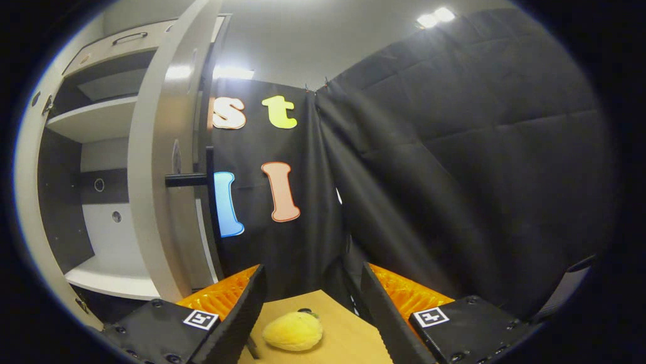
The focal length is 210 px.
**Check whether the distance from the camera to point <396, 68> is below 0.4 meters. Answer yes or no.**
no

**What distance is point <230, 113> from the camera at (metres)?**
0.844

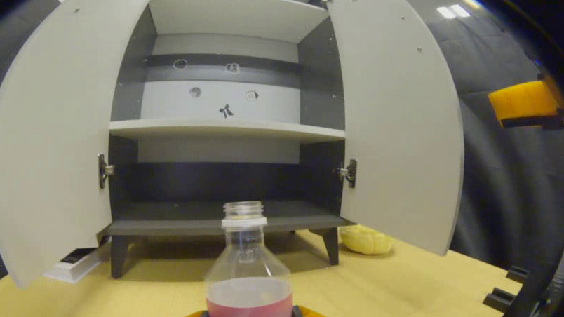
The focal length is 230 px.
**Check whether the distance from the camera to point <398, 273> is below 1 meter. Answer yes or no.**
yes

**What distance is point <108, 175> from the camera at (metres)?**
0.343

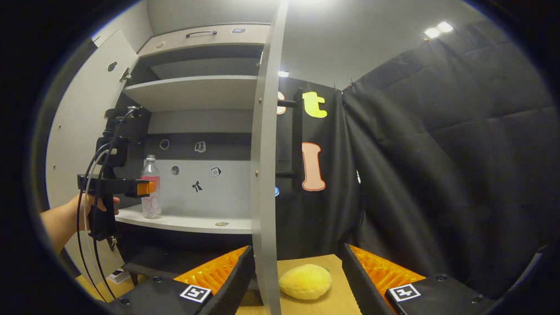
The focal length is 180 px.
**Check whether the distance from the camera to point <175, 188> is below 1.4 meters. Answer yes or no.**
yes

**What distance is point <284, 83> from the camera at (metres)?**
1.181

